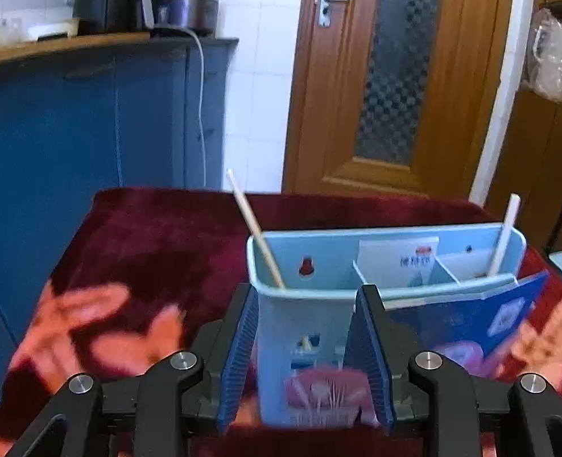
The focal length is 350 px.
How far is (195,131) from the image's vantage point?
4.089 feet

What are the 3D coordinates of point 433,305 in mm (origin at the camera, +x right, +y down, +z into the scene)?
(68, 36, 146)

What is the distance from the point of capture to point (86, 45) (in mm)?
565

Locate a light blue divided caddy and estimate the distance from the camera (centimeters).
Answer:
(385, 268), 22.3 centimeters

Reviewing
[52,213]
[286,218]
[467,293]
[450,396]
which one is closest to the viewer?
[450,396]

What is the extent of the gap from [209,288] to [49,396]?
17.2 cm

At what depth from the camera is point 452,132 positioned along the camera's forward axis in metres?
1.324

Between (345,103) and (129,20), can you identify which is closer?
(129,20)

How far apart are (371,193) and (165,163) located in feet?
2.915

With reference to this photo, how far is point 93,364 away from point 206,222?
218 mm

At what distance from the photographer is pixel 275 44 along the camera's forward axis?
51.95 inches

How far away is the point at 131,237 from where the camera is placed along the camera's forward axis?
0.359m

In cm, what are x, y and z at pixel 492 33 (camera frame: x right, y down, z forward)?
(85.0, -78.3, 107.5)

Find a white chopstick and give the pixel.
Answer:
(508, 226)

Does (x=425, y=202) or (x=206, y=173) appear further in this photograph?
(x=206, y=173)

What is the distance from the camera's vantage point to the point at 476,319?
0.157m

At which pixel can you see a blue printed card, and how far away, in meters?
[476, 320], 0.158 meters

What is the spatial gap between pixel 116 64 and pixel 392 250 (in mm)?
780

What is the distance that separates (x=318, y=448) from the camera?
0.187 meters

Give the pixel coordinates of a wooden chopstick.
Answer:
(246, 211)

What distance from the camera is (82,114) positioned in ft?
2.113
